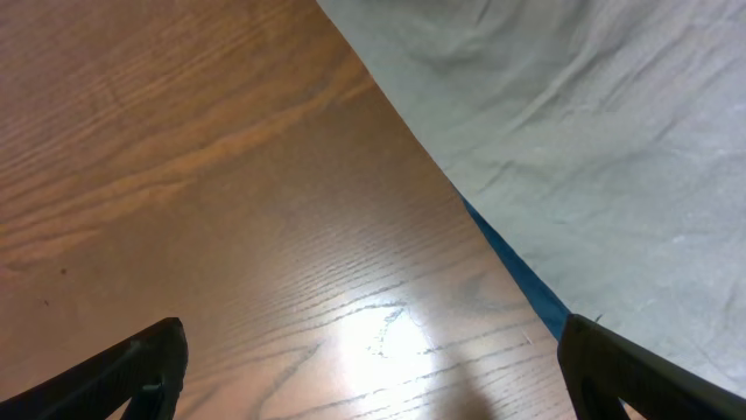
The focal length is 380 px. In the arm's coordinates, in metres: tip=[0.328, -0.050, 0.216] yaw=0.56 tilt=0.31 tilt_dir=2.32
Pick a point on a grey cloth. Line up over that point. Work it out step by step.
Grey cloth: pixel (568, 99)
Where the gripper would land: (387, 216)
Offset right in the image ≈ 0.139 m
Offset up in the image ≈ 0.095 m
Image right, in the arm's axes = (cos(yaw), sin(yaw)) = (cos(0.56), sin(0.56)) = (0.847, 0.531)
Image up, in the arm's axes = (-sin(yaw), cos(yaw)) = (-0.531, 0.847)
Move = offset right × image right + offset up × image up = 0.139 × (0.847, 0.531) + 0.095 × (-0.531, 0.847) = (0.067, 0.154) m
Goal = tip + move = (0.328, -0.050) + (0.067, 0.154) = (0.395, 0.104) m
Distance to move = √(0.067² + 0.154²) = 0.168 m
Already lined up (within 0.02 m)? 0.168 ≥ 0.02, so no
